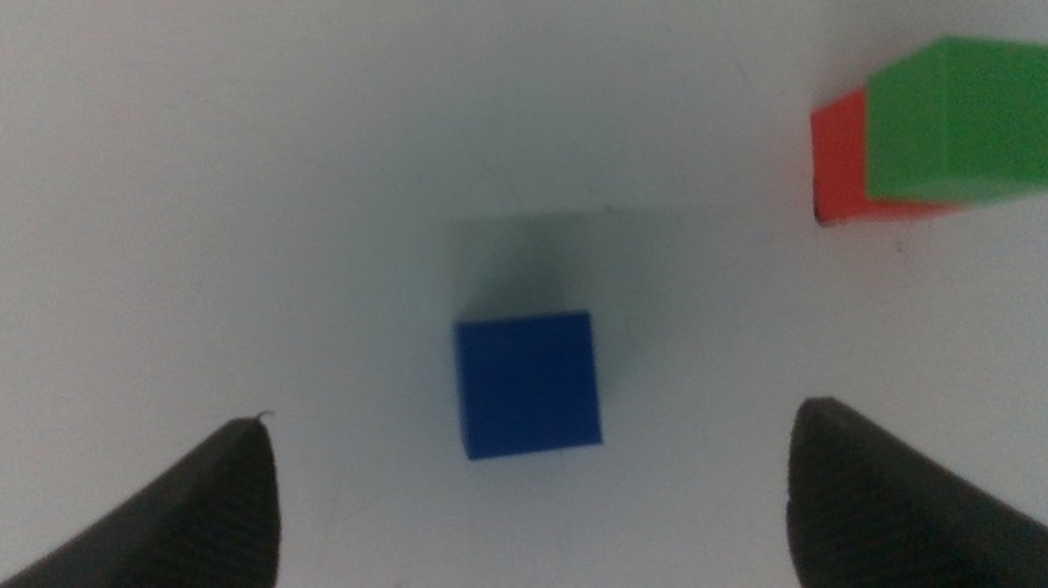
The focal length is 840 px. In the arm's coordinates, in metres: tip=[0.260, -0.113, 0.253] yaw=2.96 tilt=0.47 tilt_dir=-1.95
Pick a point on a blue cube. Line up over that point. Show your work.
Blue cube: at (531, 381)
Spot straight below the gripper: (477, 376)
Gap right in the picture: about 0.019 m
Gap up in the picture: about -0.003 m
Picture right, in the arm's axes = (cos(yaw), sin(yaw)) = (cos(2.96), sin(2.96)) = (-0.984, 0.181)
Picture up, in the arm's axes = (-sin(yaw), cos(yaw)) = (-0.181, -0.984)
Move = gap right * picture right + gap up * picture up = 0.019 * (-0.984, 0.181) + (-0.003) * (-0.181, -0.984) = (-0.018, 0.006) m
New position = tip + move = (0.260, -0.113) + (-0.018, 0.006) = (0.242, -0.107) m
Distance to move = sqrt((-0.018)^2 + 0.006^2) = 0.019 m
Lined up to begin with (within 0.02 m)? 0.019 < 0.02, so yes
